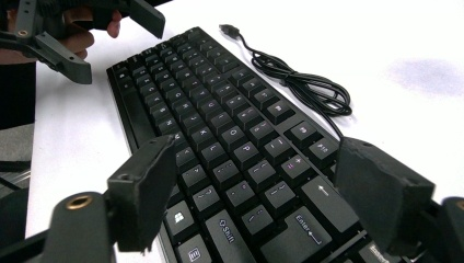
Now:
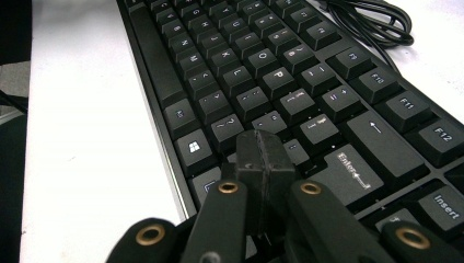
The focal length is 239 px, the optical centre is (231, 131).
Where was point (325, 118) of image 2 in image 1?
[284, 185]
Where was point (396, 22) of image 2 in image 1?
[338, 96]
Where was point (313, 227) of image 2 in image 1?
on the gripper
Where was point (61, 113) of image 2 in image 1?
[60, 190]
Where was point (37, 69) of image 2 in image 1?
[39, 149]
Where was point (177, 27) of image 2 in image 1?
[163, 109]
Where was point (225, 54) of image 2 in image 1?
[203, 132]
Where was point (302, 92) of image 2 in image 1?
[265, 163]
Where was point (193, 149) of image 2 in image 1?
[178, 219]
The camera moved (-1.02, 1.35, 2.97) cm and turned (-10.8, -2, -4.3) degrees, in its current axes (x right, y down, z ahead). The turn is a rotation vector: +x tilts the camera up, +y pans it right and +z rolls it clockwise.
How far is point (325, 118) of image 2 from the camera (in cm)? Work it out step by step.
In image 1: (284, 185)
Lens distortion: small
Corrected for the turn = (284, 185) rotated by (10.8, 2, 4.3) degrees = (289, 143)
Disparity in x = 289 - 325 = -36 px
Pixels from centre = 289 - 231 = 58 px
Depth = (focal length * move right - pixels from centre * move ahead) / disparity = (239 * (-1.02) - 58 * 2.97) / (-36) = (-243.78 - 172.26) / (-36) = -416.04 / (-36) = 11.6 cm
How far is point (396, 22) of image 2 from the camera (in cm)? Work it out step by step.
In image 1: (338, 96)
Lens distortion: small
Corrected for the turn = (338, 96) rotated by (10.8, 2, 4.3) degrees = (357, 56)
Disparity in x = 357 - 396 = -39 px
Pixels from centre = 357 - 231 = 126 px
Depth = (focal length * move right - pixels from centre * move ahead) / disparity = (239 * (-1.02) - 126 * 2.97) / (-39) = (-243.78 - 374.22) / (-39) = -618 / (-39) = 15.8 cm
